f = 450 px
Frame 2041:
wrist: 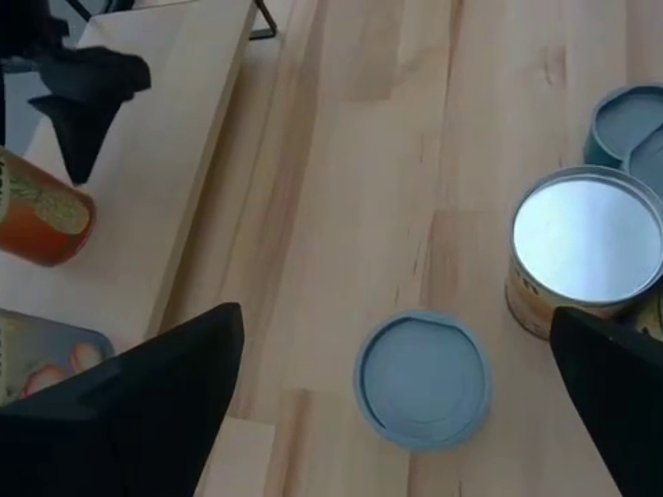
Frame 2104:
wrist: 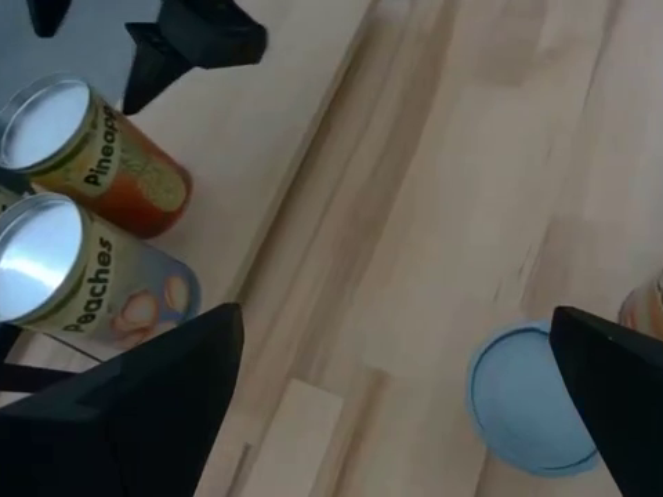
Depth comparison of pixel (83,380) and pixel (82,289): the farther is pixel (82,289).
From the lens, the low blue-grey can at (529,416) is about 19.0 cm away.
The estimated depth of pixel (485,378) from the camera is 20.1 cm.
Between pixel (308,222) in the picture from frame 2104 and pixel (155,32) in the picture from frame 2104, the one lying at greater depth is pixel (308,222) in the picture from frame 2104.
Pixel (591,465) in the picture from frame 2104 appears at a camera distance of 17.5 cm.
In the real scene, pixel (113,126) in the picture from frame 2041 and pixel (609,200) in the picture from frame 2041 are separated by 39.6 cm, point to point.
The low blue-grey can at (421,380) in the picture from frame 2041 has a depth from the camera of 21.3 cm.
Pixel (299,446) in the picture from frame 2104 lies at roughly 29.3 cm from the camera.
